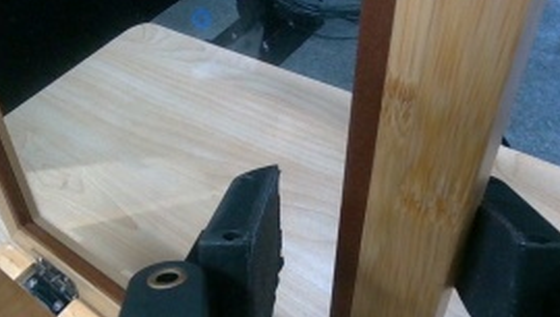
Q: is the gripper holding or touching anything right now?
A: its black fingers are on either side of a wooden frame bar, and the right one looks to be touching it.
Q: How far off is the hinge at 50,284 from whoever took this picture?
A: About 23.1 centimeters.
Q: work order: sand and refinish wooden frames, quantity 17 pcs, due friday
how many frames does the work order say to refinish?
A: 17 pcs
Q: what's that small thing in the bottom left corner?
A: it's a metal hinge attached to the wood.
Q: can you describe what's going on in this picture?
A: it's a close-up of a wooden frame with a clear panel, with black gripper fingers near the bottom. behind it there's a pale wood-grain surface with rounded corners, and past that a bluish-grey floor with some dark stuff on it.
